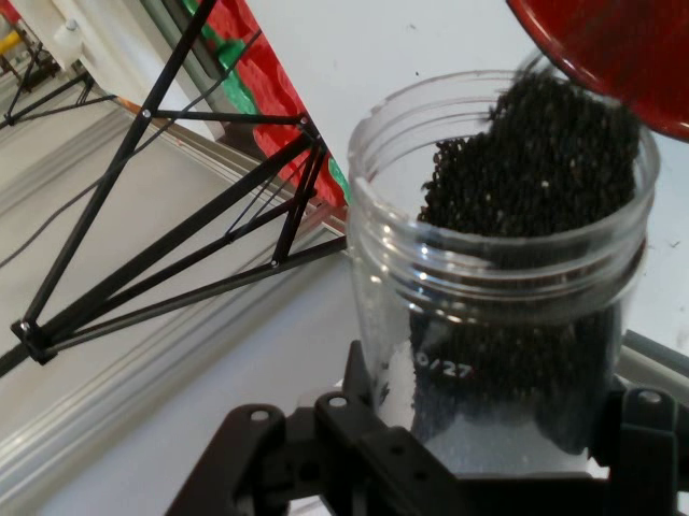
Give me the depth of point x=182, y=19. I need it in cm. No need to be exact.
104 centimeters
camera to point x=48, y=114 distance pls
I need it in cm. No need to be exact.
295 centimeters
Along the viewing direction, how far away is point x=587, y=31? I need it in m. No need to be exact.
0.23 meters
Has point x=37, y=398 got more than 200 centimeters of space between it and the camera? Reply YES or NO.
NO
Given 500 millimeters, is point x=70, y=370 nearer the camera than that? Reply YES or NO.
NO
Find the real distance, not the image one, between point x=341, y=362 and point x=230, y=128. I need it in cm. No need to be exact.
94 centimeters
